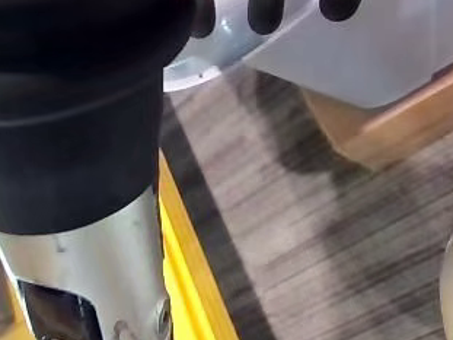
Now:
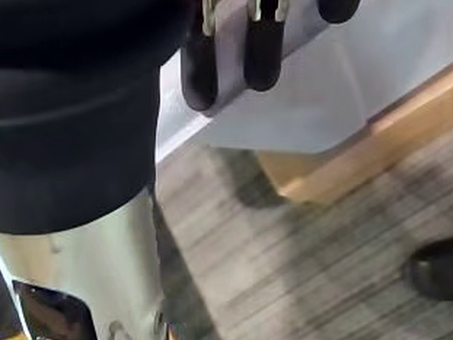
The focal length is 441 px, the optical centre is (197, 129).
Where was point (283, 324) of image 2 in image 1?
[323, 287]
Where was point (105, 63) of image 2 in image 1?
on the gripper
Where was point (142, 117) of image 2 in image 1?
on the gripper
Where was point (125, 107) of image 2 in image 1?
on the gripper
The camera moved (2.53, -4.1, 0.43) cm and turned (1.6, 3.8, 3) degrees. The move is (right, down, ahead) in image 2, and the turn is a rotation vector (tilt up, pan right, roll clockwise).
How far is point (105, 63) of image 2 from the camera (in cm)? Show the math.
Same point in image 1: it moves with the camera, so can't triangulate
Depth by eye ≈ 5.5 cm
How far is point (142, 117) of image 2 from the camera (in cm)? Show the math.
Same point in image 1: it moves with the camera, so can't triangulate
Depth by eye ≈ 6.8 cm
